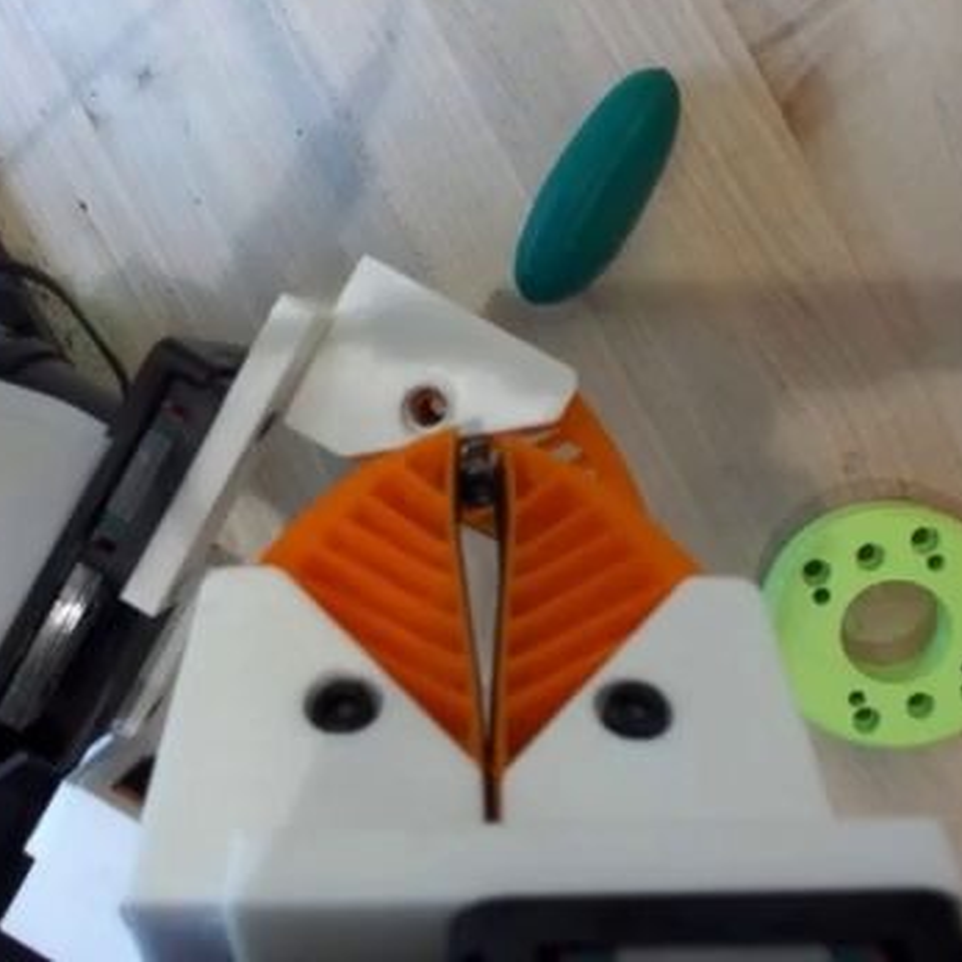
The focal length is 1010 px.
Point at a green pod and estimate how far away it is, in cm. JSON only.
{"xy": [602, 181], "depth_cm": 34.0}
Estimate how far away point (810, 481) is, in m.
0.374
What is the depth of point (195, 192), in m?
0.400
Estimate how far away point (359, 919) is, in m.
0.091
